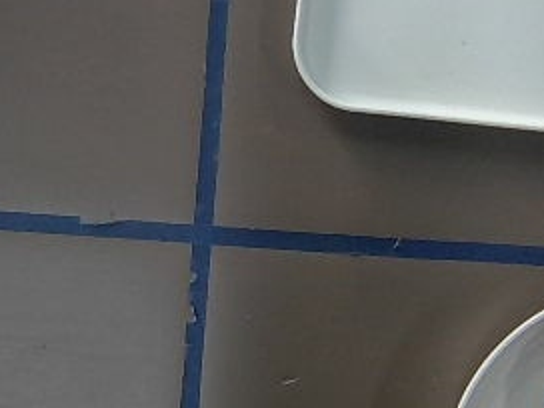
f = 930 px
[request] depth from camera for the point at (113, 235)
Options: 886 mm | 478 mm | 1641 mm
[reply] 478 mm
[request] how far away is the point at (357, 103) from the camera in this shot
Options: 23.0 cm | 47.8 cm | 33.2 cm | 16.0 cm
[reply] 47.8 cm
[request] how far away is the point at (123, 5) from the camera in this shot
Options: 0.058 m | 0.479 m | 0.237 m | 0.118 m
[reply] 0.479 m
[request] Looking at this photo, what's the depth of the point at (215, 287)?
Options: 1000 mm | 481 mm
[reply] 481 mm
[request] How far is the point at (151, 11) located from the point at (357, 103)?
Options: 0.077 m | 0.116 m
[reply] 0.116 m
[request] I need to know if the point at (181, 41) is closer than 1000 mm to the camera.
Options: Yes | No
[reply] Yes
